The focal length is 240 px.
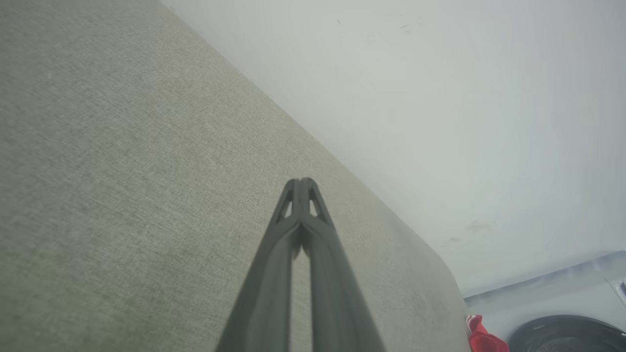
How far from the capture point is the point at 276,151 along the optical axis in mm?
326

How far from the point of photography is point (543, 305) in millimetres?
920

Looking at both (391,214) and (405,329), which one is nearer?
(405,329)

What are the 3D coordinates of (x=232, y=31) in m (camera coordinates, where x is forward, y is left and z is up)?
(0.519, 0.173, 0.300)

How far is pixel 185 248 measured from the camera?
0.174 m

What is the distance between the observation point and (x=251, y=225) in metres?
0.226

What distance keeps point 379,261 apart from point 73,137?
1.225ft

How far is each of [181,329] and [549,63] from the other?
0.786 m

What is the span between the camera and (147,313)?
5.55 inches

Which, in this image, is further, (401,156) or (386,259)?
(401,156)

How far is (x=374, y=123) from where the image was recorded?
62.4 centimetres

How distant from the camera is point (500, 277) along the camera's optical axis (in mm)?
999

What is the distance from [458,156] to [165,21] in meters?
0.724

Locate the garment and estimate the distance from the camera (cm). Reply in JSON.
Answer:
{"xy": [481, 338], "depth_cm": 46.7}

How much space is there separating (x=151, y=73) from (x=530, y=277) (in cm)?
144.9

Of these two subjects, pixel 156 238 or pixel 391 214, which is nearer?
pixel 156 238

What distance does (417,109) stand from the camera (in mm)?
594

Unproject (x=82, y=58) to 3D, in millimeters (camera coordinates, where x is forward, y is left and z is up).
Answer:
(193, 193, 93)
